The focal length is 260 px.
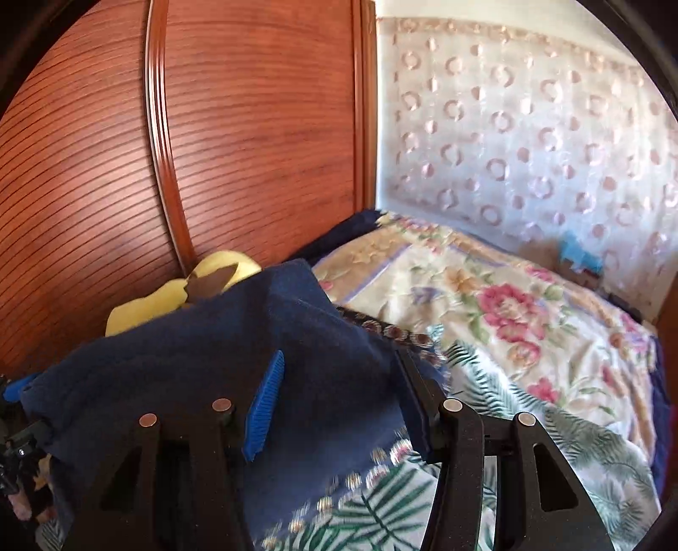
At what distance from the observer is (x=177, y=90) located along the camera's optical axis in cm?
41.5

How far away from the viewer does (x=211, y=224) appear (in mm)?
684

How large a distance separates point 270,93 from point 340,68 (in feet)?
1.266

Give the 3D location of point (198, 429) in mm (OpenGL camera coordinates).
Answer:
(-40, -40, -63)

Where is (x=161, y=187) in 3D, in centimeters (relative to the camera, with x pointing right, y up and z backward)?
(-43.2, 25.7, -52.0)

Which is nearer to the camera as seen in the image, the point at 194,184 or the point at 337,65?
the point at 194,184

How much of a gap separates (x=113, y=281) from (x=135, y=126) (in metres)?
0.388

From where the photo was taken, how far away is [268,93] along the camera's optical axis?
2.051 ft

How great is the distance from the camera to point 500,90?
28.51 inches

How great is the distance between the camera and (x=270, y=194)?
81.9 cm

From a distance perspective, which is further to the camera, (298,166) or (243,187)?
(298,166)

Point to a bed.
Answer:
(530, 339)

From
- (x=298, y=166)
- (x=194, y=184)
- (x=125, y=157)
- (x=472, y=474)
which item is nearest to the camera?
(x=472, y=474)

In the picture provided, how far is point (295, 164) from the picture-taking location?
2.807ft

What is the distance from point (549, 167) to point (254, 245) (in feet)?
4.060

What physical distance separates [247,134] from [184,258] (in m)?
0.400

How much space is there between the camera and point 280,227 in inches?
36.27

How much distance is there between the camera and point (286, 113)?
0.714 m
